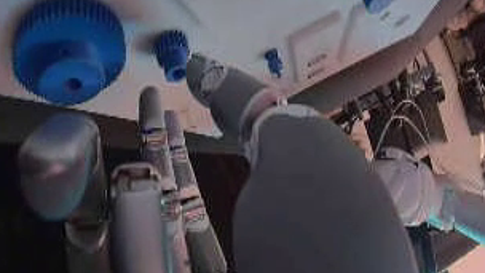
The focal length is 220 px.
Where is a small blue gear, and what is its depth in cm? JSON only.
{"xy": [174, 48], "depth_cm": 12.3}
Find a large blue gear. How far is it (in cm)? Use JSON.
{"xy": [66, 48], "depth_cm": 7.6}
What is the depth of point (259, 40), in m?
0.17
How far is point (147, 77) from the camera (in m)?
0.15
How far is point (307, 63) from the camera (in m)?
0.24
